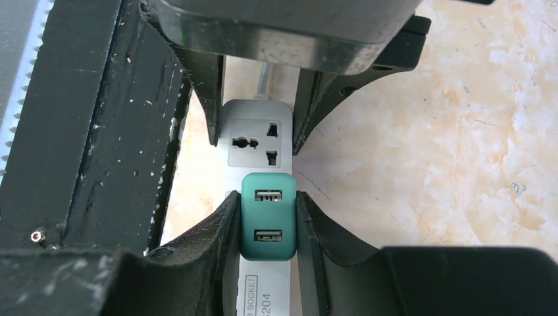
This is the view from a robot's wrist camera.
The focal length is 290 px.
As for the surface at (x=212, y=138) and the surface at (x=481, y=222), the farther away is the surface at (x=481, y=222).
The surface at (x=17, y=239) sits 20 centimeters from the camera.
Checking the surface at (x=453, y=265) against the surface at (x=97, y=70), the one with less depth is the surface at (x=453, y=265).
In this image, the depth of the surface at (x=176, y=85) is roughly 22 centimeters.
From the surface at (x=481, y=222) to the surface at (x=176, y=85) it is 26 centimeters.
